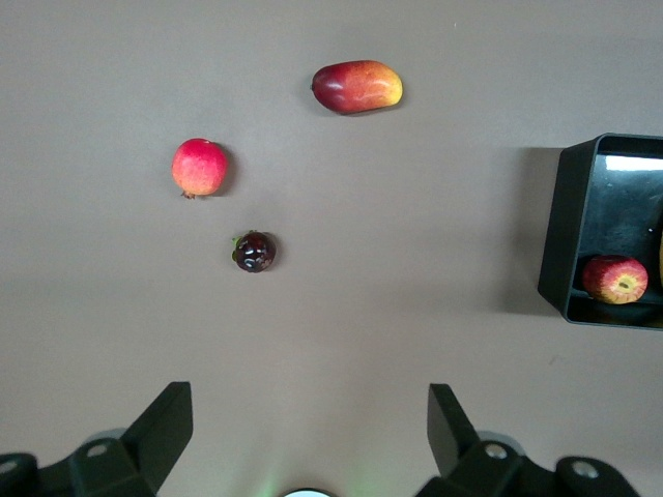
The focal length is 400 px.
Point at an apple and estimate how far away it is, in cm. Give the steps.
Location: (613, 279)
Endpoints: (615, 255), (615, 303)
Span in the image = 303 − 255 = 48 px
Actual span ≈ 6.8 cm
Depth = focal length × actual span / span in the image = 400 × 6.8 / 48 = 56.7 cm
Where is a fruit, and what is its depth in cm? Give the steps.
Location: (350, 87)
Endpoints: (314, 93), (400, 79)
Span in the image = √((400 − 314)² + (93 − 79)²) = 87 px
Actual span ≈ 11.6 cm
Depth = focal length × actual span / span in the image = 400 × 11.6 / 87 = 53.3 cm
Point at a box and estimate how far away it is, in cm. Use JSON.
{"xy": [606, 211], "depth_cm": 59.4}
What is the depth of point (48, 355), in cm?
68.5
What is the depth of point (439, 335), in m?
0.64
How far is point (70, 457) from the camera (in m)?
0.10
